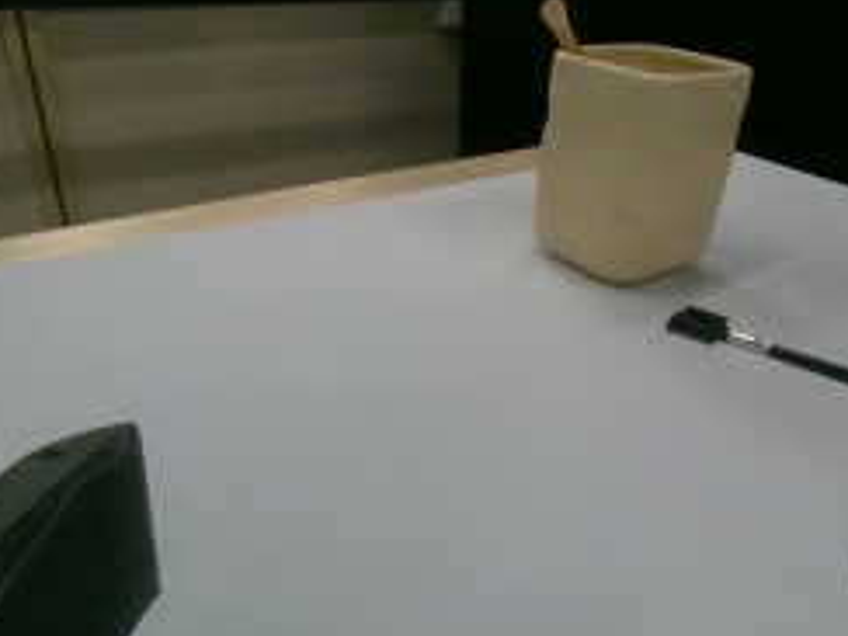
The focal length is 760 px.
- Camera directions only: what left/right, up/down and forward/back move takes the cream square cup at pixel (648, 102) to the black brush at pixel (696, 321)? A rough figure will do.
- 30 mm to the right, 102 mm down, 20 mm forward
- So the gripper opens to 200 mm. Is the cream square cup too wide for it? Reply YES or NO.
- NO
